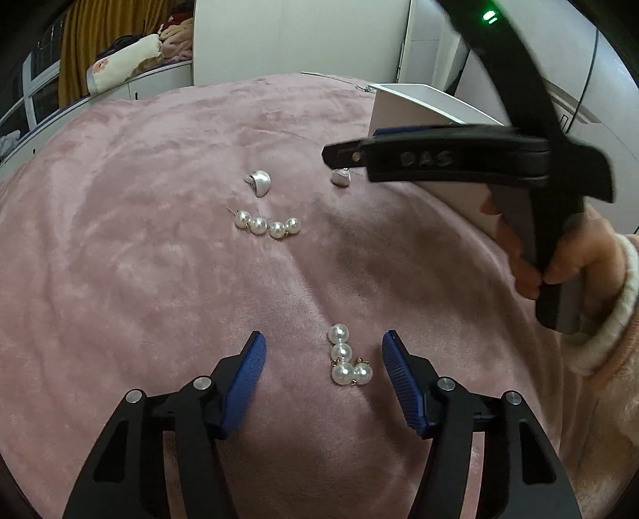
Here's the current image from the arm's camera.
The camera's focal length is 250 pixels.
what is distance of the pearl earring located at x=348, y=361 to the camera
Answer in inches. Digits only. 4.8
what is distance of the surface at x=505, y=246 to the camera
Answer in inches. Digits only. 4.7
what is distance of the surface at x=356, y=269 to the camera
Answer in inches. Digits only. 6.3
what is distance of the surface at x=233, y=334 to the camera
Answer in inches. Digits only. 4.4
what is distance of the surface at x=504, y=331 to the camera
Answer in inches. Digits only. 6.0
what is distance of the surface at x=313, y=183 to the camera
Answer in inches. Digits only. 8.3
